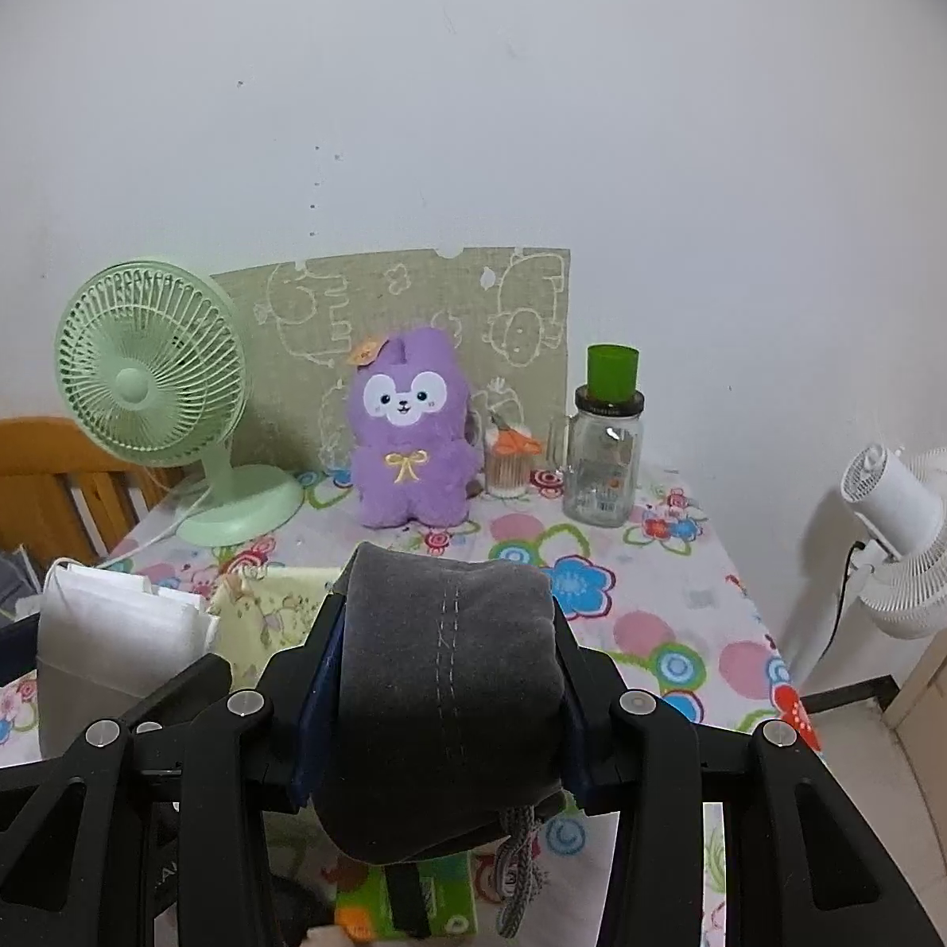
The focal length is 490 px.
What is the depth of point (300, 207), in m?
0.503
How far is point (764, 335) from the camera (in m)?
0.518
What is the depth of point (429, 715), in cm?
8.3
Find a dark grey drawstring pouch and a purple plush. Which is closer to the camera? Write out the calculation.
Dark grey drawstring pouch: at (450, 688), depth ≈ 8.5 cm
Purple plush: at (414, 462), depth ≈ 50.6 cm
Depths: 8.5 < 50.6
Closer to the camera: dark grey drawstring pouch
